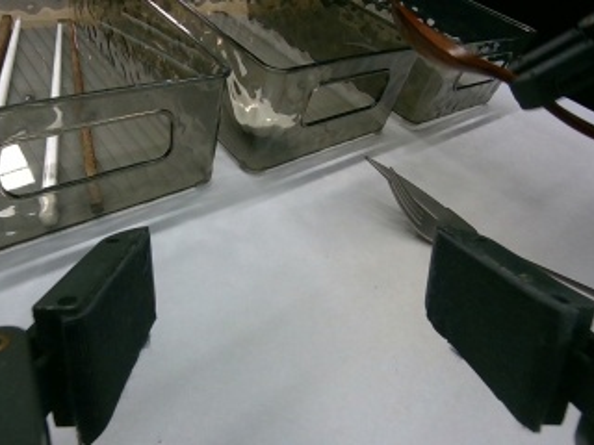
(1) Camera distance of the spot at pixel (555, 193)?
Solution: The camera is 35.8 centimeters from the spot at pixel (555, 193).
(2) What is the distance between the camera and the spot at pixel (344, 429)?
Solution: Close to 17.3 centimeters.
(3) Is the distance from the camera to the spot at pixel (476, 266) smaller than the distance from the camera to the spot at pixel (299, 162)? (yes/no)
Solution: Yes.
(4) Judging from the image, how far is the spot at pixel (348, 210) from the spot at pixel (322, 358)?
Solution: Looks like 11.1 centimeters.
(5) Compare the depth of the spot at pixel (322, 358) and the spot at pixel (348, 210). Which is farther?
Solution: My answer is the spot at pixel (348, 210).
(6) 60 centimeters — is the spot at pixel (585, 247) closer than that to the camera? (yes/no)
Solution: Yes.
